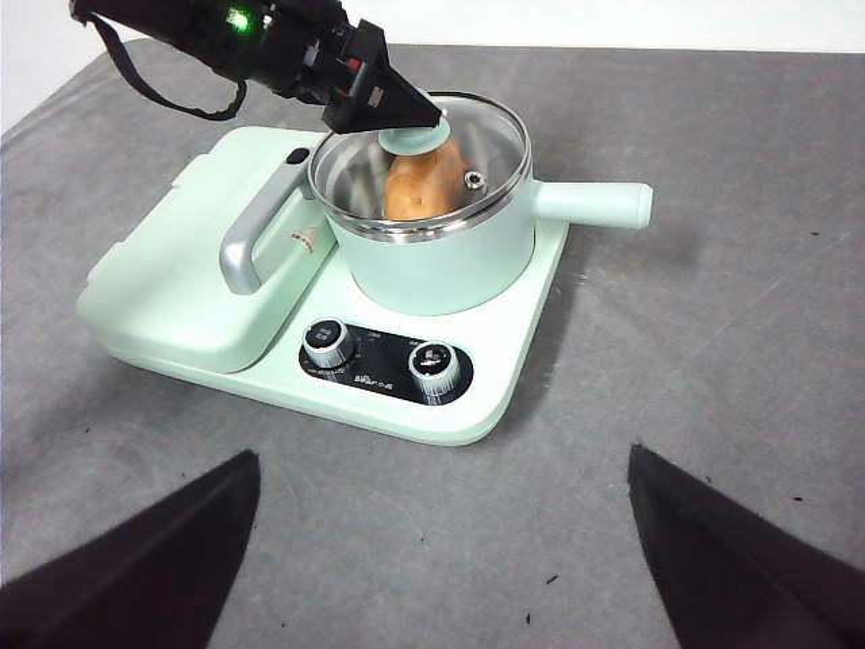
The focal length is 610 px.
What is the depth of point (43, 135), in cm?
83.9
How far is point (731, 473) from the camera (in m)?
0.402
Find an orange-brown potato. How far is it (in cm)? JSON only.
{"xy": [422, 184], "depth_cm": 42.6}
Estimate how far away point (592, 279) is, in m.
0.523
